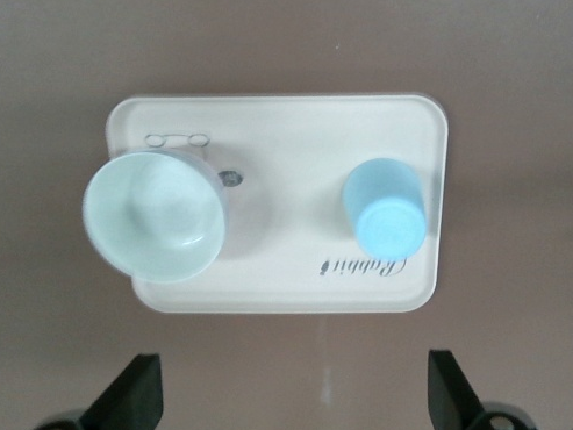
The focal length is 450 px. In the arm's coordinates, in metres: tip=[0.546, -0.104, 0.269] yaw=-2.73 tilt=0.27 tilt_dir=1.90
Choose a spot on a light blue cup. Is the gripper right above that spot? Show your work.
Light blue cup: pixel (382, 196)
Where the gripper would land: (320, 155)
Gap right in the image ≈ 0.051 m
Gap up in the image ≈ -0.010 m
Image right, in the arm's axes = (cos(yaw), sin(yaw)) = (cos(-2.73), sin(-2.73)) = (-0.916, -0.400)
Image up, in the arm's axes = (-sin(yaw), cos(yaw)) = (0.400, -0.916)
Move = gap right × image right + gap up × image up = 0.051 × (-0.916, -0.400) + (-0.010) × (0.400, -0.916) = (-0.051, -0.011) m
New position = tip + move = (0.546, -0.104) + (-0.051, -0.011) = (0.495, -0.115) m
Length of the move = √((-0.051)² + (-0.011)²) = 0.052 m
Lined up (within 0.02 m)? 0.052 ≥ 0.02, so no
